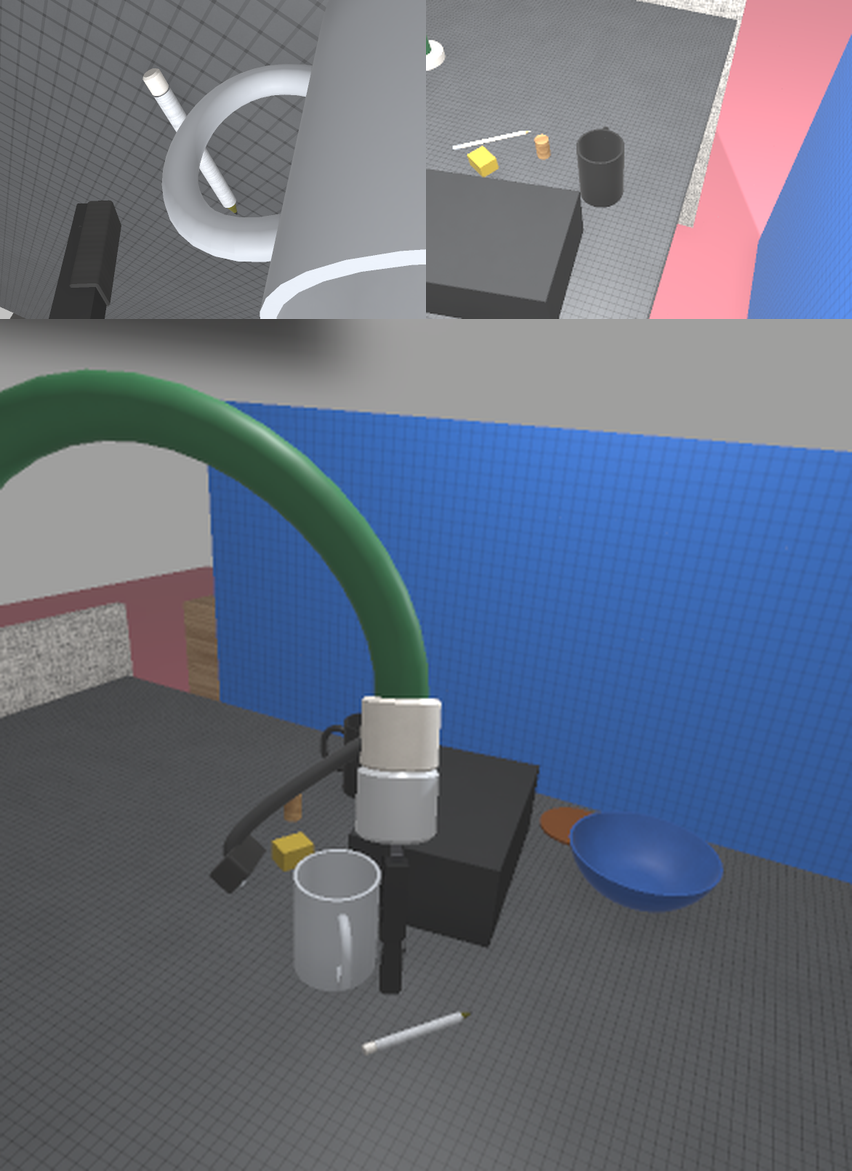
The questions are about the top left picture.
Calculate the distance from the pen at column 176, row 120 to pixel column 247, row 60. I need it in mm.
46
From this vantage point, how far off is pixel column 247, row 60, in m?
0.153
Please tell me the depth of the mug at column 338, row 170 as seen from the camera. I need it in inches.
2.3
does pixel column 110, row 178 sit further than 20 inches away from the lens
nope
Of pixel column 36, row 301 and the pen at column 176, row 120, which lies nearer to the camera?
pen at column 176, row 120
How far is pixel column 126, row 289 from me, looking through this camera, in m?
0.414
